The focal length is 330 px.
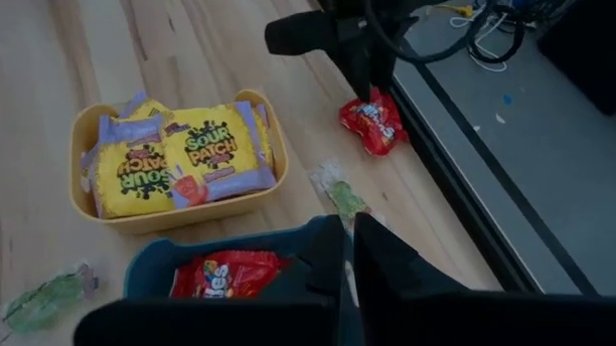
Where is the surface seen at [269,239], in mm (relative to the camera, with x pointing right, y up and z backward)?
(-31, -53, -259)

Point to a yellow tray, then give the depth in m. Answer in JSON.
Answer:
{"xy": [184, 215], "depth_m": 0.242}

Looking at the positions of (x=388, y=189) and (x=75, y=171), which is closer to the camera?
(x=75, y=171)

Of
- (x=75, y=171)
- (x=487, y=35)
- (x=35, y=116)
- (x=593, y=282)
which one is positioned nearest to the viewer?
(x=75, y=171)

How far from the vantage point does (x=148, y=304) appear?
0.118ft

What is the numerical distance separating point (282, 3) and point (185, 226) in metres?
0.328

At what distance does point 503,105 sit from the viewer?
1.699 m

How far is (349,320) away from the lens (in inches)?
9.47

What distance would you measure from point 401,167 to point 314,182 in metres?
0.099

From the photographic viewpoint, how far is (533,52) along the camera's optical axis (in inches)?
77.61

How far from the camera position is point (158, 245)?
0.219 m

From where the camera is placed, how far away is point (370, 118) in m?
0.344

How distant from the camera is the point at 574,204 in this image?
1474 millimetres

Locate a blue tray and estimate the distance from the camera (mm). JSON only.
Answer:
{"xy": [155, 260], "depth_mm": 223}

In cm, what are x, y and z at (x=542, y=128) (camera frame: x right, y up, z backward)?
(120.2, 23.0, -167.1)

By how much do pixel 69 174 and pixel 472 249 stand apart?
350 millimetres

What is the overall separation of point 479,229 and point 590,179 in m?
1.724

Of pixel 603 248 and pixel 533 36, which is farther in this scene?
pixel 533 36

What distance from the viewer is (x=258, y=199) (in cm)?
25.7
